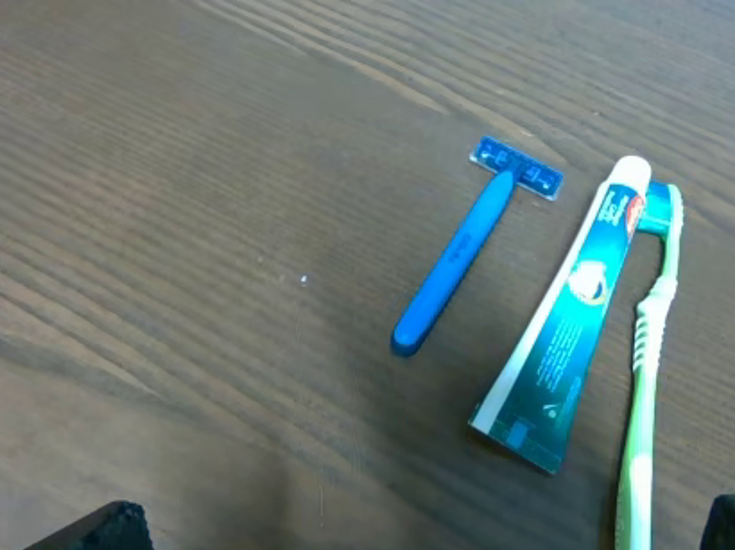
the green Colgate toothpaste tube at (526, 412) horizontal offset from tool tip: Right: 4 centimeters.
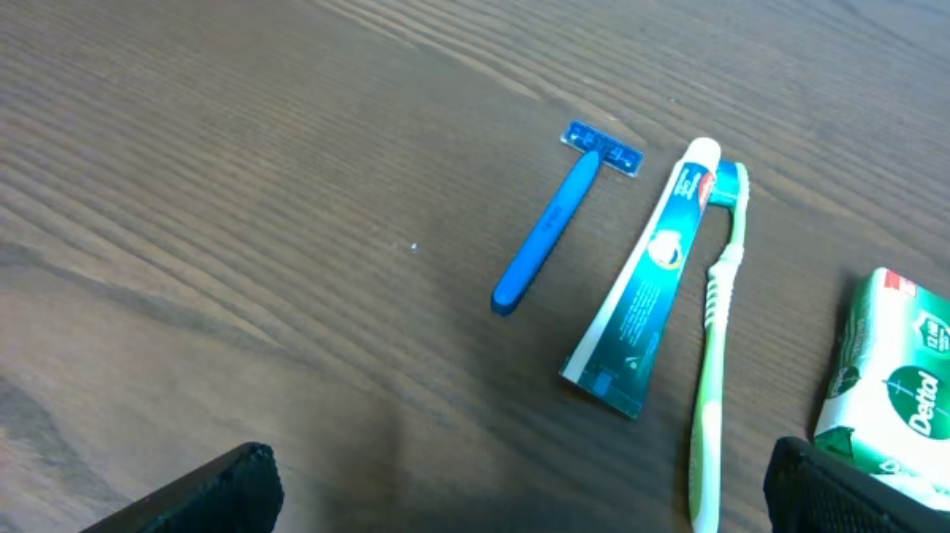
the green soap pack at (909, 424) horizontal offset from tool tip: Right: 14 centimeters.
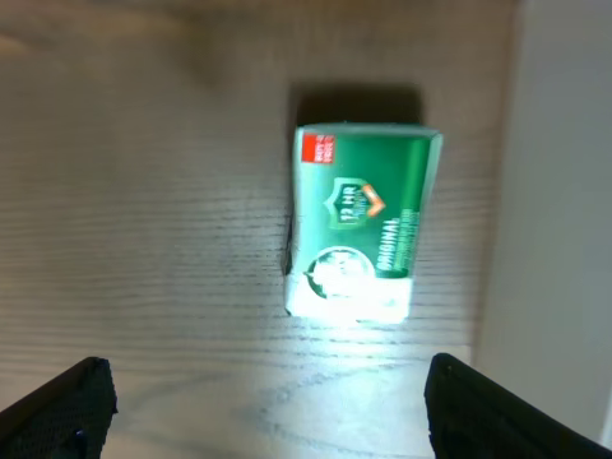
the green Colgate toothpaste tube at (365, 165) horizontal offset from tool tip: Right: 4 centimeters.
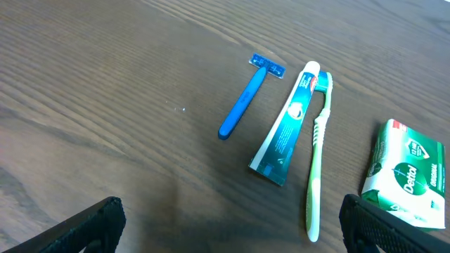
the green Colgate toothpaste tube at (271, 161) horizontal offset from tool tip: Right: 4 centimeters.
